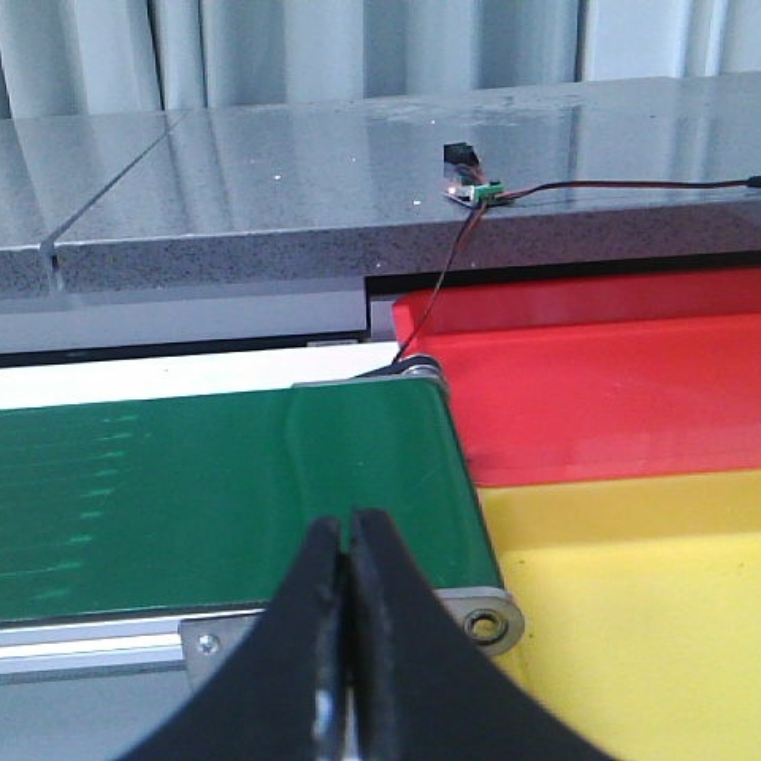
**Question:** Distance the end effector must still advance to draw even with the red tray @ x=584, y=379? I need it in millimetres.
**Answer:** Around 391 millimetres to go.

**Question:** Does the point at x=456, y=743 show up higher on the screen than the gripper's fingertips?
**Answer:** No.

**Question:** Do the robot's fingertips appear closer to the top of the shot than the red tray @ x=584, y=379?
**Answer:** No.

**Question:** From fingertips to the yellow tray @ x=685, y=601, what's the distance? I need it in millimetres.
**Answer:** Something like 279 millimetres.

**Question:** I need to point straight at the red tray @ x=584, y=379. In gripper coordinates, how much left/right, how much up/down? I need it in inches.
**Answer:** To line the gripper up with the red tray @ x=584, y=379 in its own frame, it should move 6.2 inches right and 4.9 inches down.

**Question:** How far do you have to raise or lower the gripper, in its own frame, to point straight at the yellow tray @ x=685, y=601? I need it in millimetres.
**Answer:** For the arm to point straight at the yellow tray @ x=685, y=601, its up/down shift in the gripper frame is 147 millimetres down.

